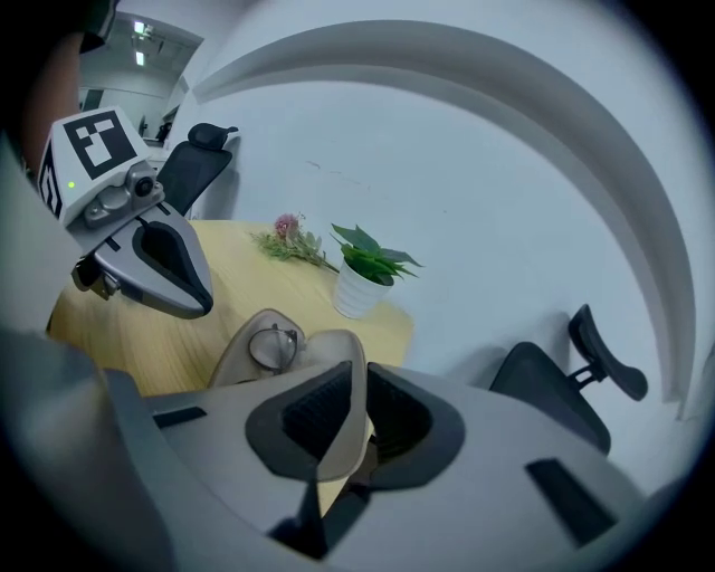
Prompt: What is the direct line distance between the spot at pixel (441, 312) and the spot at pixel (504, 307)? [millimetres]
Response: Estimated: 174mm.

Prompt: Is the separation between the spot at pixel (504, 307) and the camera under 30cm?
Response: nope

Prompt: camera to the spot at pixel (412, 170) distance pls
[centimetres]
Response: About 37.9cm from the camera.

